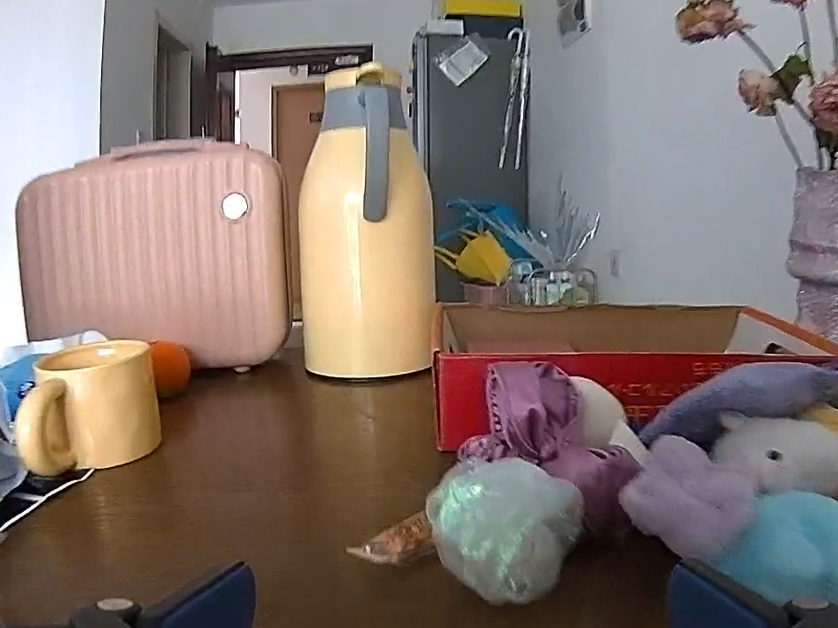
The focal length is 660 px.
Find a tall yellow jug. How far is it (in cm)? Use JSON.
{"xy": [367, 205], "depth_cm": 58.3}
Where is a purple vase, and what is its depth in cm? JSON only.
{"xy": [835, 241], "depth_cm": 71.3}
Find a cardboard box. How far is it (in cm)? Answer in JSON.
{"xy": [644, 376], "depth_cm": 44.3}
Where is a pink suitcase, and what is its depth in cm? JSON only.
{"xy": [166, 237], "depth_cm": 61.1}
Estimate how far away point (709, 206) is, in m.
1.481
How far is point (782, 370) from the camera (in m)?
0.364
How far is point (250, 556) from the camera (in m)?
0.326
